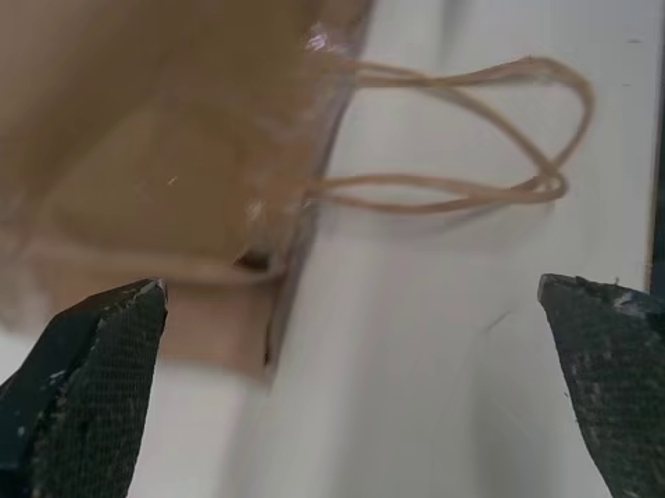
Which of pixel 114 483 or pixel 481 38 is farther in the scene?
pixel 481 38

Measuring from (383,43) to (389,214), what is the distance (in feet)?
0.320

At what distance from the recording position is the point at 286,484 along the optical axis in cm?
18.2

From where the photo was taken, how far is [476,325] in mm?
191

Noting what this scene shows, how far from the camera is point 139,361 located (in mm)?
85

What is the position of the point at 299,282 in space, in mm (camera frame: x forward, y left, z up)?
(212, 13, -13)

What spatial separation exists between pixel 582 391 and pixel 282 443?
0.123 m

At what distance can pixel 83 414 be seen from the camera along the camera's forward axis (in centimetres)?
6.5

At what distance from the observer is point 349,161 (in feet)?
0.765

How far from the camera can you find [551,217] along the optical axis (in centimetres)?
20.1

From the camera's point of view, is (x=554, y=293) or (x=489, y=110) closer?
(x=554, y=293)

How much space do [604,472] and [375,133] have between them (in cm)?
17.8

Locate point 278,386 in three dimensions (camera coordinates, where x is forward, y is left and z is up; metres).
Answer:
(0.197, 0.019, -0.050)

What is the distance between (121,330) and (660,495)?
76 mm

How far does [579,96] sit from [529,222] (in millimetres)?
62

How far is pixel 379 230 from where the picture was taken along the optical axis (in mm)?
215

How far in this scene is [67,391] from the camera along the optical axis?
0.204 feet

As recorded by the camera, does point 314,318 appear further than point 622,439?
Yes

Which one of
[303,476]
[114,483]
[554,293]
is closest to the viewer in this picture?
[114,483]

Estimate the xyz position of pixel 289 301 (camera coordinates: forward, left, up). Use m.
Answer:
(0.208, 0.016, -0.020)

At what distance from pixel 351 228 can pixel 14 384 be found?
0.163 m

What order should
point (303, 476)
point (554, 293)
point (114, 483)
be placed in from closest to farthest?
point (114, 483) → point (554, 293) → point (303, 476)

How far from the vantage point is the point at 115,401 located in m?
0.075
